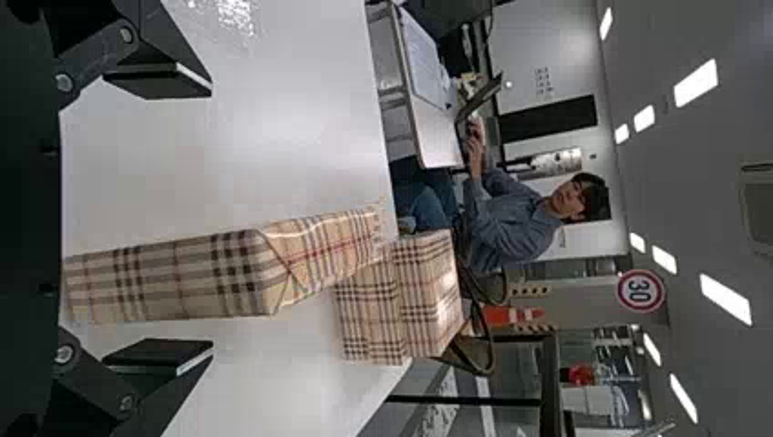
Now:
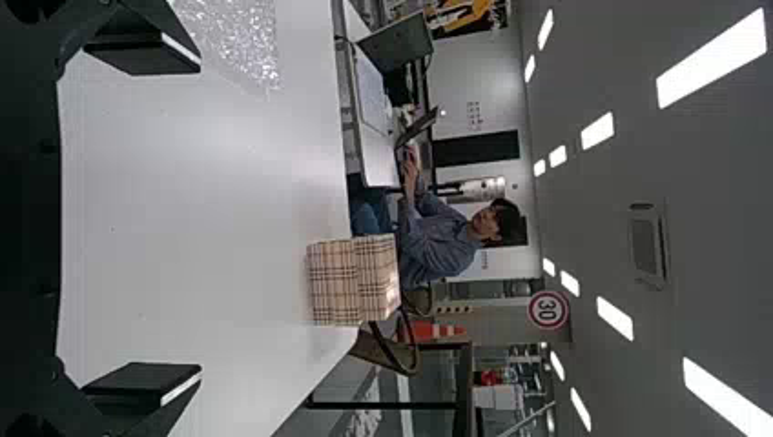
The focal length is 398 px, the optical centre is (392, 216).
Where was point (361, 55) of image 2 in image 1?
[409, 18]
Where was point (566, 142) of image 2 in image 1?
[653, 102]
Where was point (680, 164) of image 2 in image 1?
out of view
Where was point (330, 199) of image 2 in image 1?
[366, 188]
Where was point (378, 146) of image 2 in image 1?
[435, 122]
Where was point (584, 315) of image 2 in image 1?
[684, 295]
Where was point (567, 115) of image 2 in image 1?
[656, 70]
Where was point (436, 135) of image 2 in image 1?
[502, 108]
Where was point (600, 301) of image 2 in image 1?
[704, 279]
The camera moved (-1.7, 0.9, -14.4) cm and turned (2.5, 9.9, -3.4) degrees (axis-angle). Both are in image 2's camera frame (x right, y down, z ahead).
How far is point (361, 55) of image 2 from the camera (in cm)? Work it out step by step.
Same point in image 1: (409, 18)
Lens distortion: small
With the camera's turn undone = (409, 18) rotated by (-2.5, -9.9, 3.4) degrees = (351, 38)
Disparity in y = 38 − 55 = -17 px
Pixels from centre = 38 − 216 = -178 px
Depth = (focal length × move down − pixels from centre × move ahead) / disparity = (398 × 0.9 − (-178) × (-14.4)) / (-17) = (358.2 − 2563.2) / (-17) = -2205 / (-17) = 129.7 cm
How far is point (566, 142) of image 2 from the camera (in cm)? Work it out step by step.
Same point in image 1: (653, 102)
Lens distortion: small
With the camera's turn undone = (653, 102) rotated by (-2.5, -9.9, 3.4) degrees = (567, 142)
Disparity in x = 567 − 566 = 1 px, too small to triangulate
Estimated depth ≈ 673.6 cm
